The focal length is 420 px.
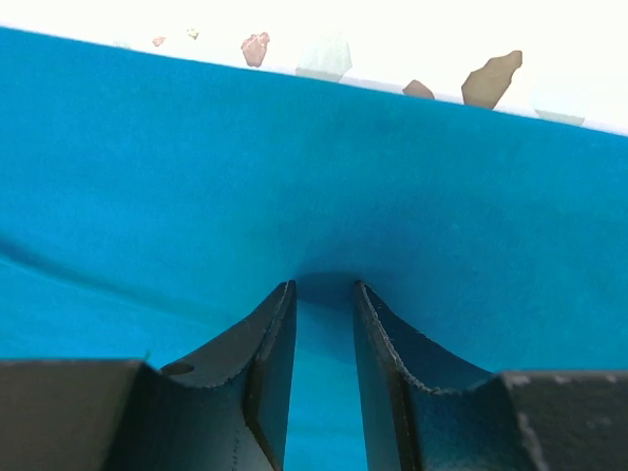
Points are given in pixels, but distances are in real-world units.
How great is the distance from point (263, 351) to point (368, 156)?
0.075 meters

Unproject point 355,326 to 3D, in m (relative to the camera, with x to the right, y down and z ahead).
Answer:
(0.014, 0.030, 0.138)

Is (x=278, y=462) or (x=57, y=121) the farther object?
(x=57, y=121)

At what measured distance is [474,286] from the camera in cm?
14.3

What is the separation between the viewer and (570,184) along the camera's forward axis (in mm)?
122

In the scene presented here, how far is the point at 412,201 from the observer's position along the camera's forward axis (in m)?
0.137

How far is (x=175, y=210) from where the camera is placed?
0.160m

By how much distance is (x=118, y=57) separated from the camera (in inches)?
5.61

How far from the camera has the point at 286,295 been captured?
0.129 meters

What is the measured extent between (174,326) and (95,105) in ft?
0.307

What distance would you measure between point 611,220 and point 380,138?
7.5 cm

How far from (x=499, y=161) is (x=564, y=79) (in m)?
0.027

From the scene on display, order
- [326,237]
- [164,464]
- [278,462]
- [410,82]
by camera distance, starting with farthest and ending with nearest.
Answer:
1. [326,237]
2. [410,82]
3. [278,462]
4. [164,464]

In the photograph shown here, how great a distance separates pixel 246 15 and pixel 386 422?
120mm

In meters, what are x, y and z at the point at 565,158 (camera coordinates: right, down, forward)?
(0.075, -0.023, 0.120)

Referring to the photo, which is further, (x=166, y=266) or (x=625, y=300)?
(x=166, y=266)

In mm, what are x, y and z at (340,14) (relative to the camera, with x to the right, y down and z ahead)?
(8, -65, 122)

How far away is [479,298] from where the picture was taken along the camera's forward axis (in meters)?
0.144

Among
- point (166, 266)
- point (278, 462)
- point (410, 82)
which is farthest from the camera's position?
point (166, 266)

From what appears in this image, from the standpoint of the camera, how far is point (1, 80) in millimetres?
155

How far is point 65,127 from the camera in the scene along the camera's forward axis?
157 mm

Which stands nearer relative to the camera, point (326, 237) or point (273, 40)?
point (273, 40)

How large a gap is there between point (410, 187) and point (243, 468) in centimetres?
9.6
